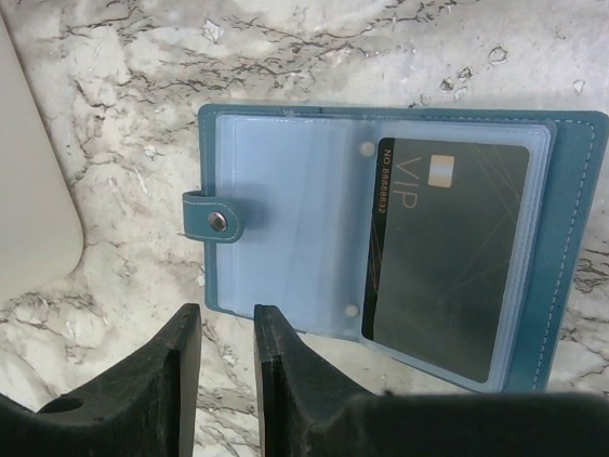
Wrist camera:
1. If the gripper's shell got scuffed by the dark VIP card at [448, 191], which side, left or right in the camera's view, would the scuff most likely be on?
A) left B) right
B
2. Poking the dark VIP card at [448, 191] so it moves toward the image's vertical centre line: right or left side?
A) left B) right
B
